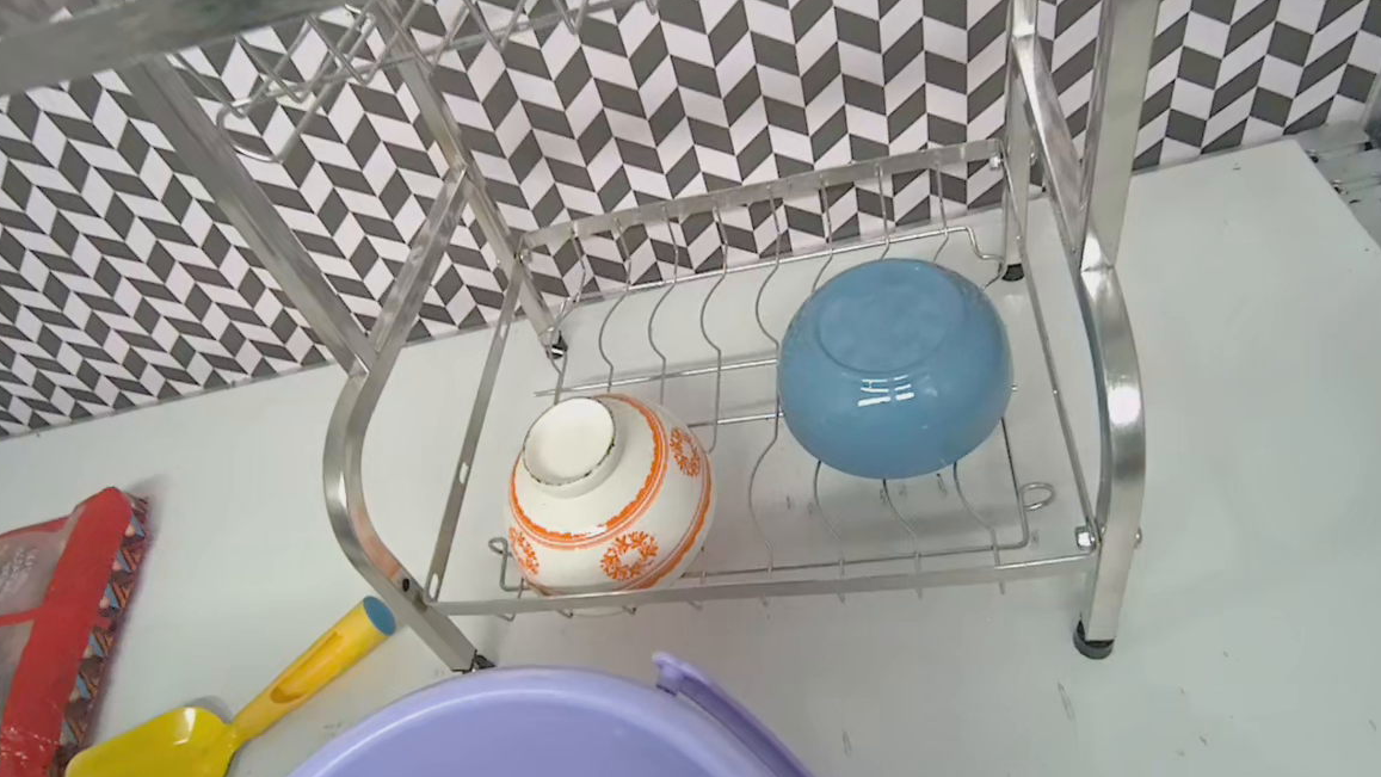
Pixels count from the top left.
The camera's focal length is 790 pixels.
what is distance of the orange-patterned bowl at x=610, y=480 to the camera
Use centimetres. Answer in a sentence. The depth of the orange-patterned bowl at x=610, y=480 is 36.4 cm.
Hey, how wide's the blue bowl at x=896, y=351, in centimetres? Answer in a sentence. The span of the blue bowl at x=896, y=351 from edge to edge is 10.4 cm.
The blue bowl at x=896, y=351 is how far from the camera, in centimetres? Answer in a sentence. The blue bowl at x=896, y=351 sits 36.2 cm from the camera.
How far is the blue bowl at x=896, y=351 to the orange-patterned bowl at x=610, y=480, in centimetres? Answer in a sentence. The estimated distance from the orange-patterned bowl at x=610, y=480 to the blue bowl at x=896, y=351 is 14.0 cm.
